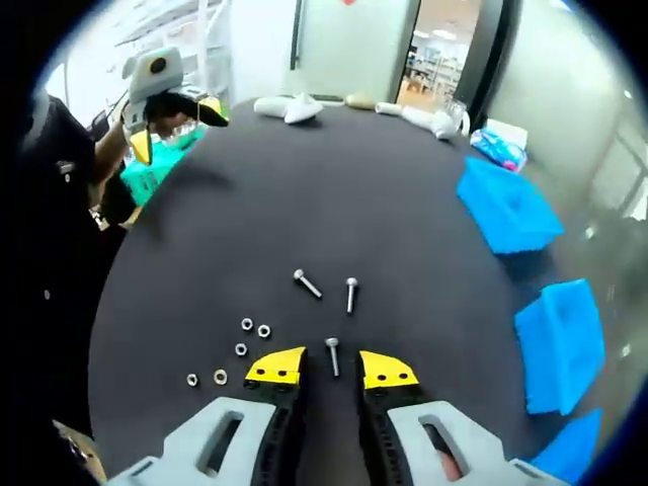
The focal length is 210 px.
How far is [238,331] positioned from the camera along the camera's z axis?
127mm

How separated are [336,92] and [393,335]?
1.64 metres

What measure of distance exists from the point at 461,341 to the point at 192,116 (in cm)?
37.7

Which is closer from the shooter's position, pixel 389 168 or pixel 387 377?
pixel 387 377

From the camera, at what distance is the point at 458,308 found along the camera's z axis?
15.4 centimetres

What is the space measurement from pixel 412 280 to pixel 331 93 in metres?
1.60

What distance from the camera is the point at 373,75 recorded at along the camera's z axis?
3.631ft

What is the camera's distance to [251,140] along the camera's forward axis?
273 mm

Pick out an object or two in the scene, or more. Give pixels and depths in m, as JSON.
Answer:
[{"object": "dark round table", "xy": [334, 192], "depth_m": 0.216}, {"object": "small silver screw", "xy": [332, 355], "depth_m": 0.123}]

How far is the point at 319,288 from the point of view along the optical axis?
153 mm

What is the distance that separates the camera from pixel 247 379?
0.07 m

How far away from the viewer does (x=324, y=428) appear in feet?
0.32

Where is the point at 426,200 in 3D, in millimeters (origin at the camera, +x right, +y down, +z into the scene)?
(108, -57, 229)

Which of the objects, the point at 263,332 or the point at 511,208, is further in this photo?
the point at 511,208

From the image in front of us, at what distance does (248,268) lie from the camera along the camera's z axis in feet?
0.51

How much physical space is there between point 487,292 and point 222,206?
0.27m

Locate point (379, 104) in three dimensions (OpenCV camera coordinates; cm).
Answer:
(10.1, -32.5, 39.4)

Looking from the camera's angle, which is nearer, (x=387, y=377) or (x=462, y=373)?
(x=387, y=377)
